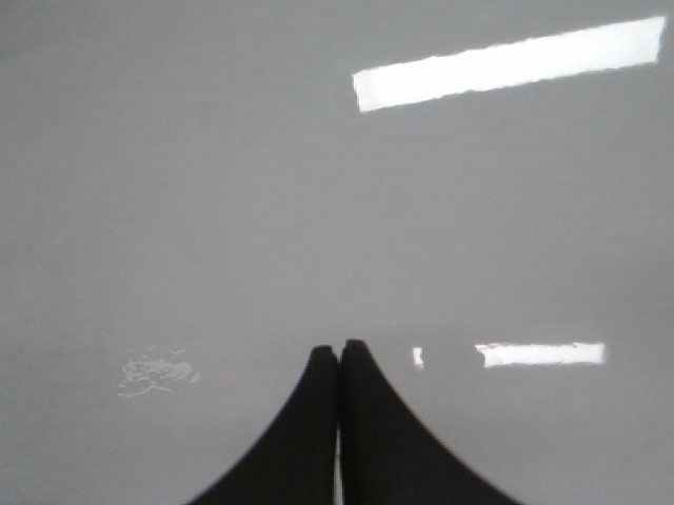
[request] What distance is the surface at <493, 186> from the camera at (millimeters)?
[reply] 359 mm
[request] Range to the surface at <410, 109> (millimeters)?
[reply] 383 mm
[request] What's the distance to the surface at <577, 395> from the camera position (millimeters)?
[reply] 324 mm
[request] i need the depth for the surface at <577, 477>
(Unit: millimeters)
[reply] 316 mm
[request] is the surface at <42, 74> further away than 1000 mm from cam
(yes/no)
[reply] no
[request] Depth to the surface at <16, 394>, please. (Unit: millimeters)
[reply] 412 mm
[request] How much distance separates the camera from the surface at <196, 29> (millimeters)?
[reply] 439 mm
